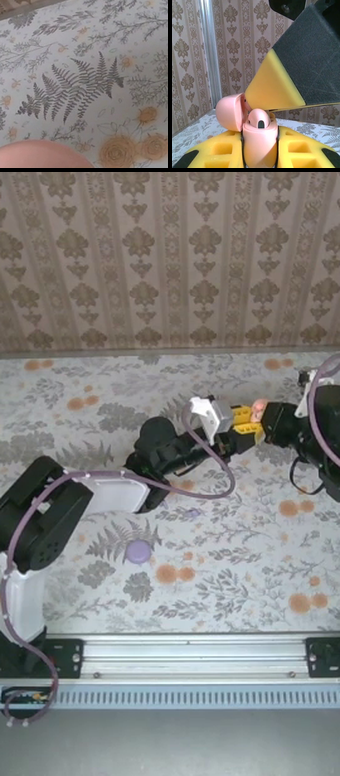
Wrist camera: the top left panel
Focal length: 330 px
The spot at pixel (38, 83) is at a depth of 47.2 centimeters.
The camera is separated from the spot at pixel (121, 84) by 41.4 centimeters.
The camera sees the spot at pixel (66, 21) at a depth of 51.5 centimeters.
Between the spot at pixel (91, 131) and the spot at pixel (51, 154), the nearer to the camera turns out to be the spot at pixel (51, 154).
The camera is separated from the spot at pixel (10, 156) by 9.5 centimeters.
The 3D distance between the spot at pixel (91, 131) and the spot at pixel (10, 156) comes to 30.6 centimeters.
